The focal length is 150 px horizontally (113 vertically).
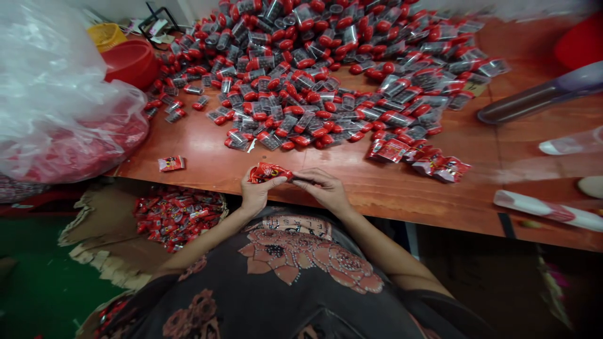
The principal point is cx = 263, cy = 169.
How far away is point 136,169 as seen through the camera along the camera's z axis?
472 mm

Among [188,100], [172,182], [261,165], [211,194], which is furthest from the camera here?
[211,194]

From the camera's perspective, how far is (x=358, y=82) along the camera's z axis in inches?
18.21

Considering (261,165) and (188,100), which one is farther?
(188,100)

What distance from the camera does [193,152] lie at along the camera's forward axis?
0.459 meters

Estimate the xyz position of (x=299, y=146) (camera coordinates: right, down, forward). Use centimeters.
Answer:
(10.0, -8.6, 41.5)

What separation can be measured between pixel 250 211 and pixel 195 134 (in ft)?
1.240

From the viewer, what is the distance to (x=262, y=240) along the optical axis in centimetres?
20.9

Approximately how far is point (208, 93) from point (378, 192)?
0.657 meters

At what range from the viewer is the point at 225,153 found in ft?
1.437

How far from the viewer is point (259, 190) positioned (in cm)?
28.0

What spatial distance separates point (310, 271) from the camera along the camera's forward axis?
16.5 cm

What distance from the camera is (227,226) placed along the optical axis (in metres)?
0.283

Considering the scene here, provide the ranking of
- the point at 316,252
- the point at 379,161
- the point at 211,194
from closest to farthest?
the point at 316,252
the point at 379,161
the point at 211,194

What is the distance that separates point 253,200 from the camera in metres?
0.281

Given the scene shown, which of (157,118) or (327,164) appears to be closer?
(327,164)

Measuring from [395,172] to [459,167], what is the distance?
139 millimetres

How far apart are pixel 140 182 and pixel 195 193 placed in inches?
13.07

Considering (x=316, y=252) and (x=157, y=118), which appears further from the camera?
(x=157, y=118)

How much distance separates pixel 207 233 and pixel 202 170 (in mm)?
229

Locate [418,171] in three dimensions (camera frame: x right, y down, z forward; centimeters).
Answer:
(38.4, 0.8, 36.8)

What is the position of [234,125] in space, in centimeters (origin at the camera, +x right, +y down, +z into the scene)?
(-9.1, -17.9, 45.6)

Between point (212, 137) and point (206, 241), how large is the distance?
37.3cm
